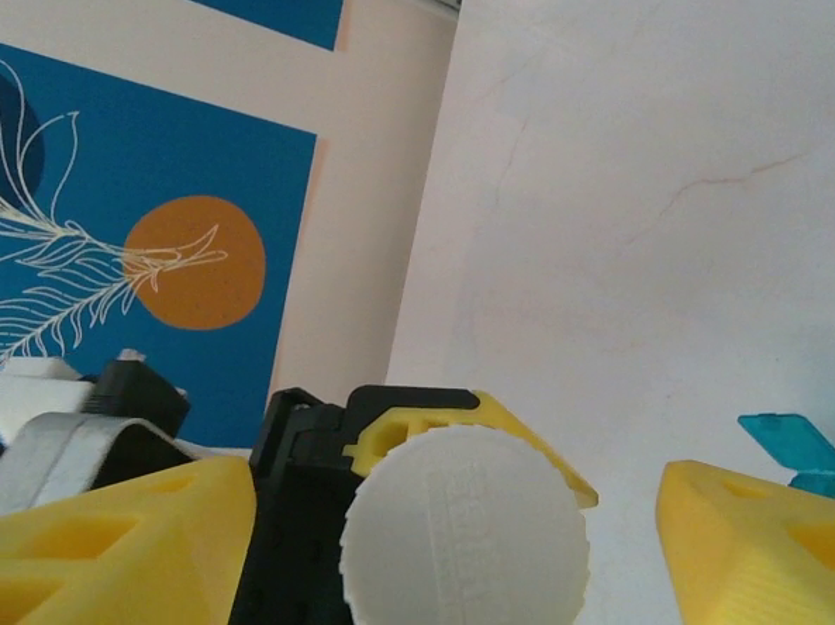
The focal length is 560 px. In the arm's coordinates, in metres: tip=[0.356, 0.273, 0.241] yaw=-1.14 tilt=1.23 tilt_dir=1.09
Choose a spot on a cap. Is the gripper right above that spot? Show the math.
Cap: at (465, 527)
Spot straight below the gripper: (455, 484)
Gap right in the image ≈ 0.002 m
Gap up in the image ≈ -0.007 m
Image right, in the arm's axes = (cos(yaw), sin(yaw)) = (cos(-1.14), sin(-1.14)) = (0.418, -0.909)
Image up, in the arm's axes = (-sin(yaw), cos(yaw)) = (0.909, 0.418)
Move = gap right * image right + gap up * image up = 0.002 * (0.418, -0.909) + (-0.007) * (0.909, 0.418) = (-0.006, -0.005) m
Target = tip + move = (0.356, 0.273) + (-0.006, -0.005) = (0.350, 0.268) m
Distance to move = sqrt((-0.006)^2 + (-0.005)^2) = 0.008 m
Lined up (within 0.02 m)? 0.008 < 0.02, so yes
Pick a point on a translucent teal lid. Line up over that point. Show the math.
Translucent teal lid: at (796, 449)
Spot straight below the gripper: (455, 484)
Gap right in the image ≈ -0.046 m (as if seen from straight overhead; perspective puts the point's pixel right of the landing spot)
Gap up in the image ≈ 0.019 m
Image right, in the arm's axes = (cos(yaw), sin(yaw)) = (cos(-1.14), sin(-1.14)) = (0.418, -0.909)
Image up, in the arm's axes = (-sin(yaw), cos(yaw)) = (0.909, 0.418)
Move = gap right * image right + gap up * image up = -0.046 * (0.418, -0.909) + 0.019 * (0.909, 0.418) = (-0.002, 0.050) m
Target = tip + move = (0.356, 0.273) + (-0.002, 0.050) = (0.354, 0.323) m
Distance to move = sqrt((-0.002)^2 + 0.050^2) = 0.050 m
Already lined up (within 0.02 m)? 0.050 >= 0.02, so no
